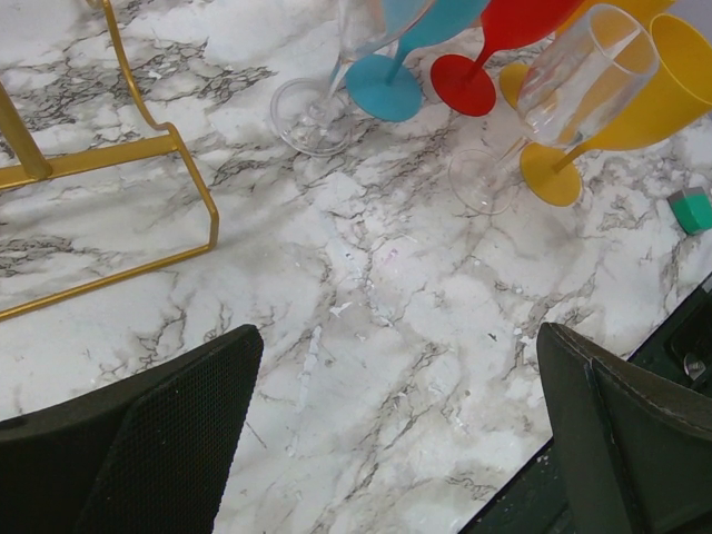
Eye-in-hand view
In a 180-degree rotated copy of this photo, is the gripper to the right of the yellow goblet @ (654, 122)?
=> yes
If every pixel's y were replaced by height minus y, which side would the gold rack @ (38, 167) land on, left or right?
=> left
From the camera's own point of view, is the yellow goblet toward its left or right?
=> right
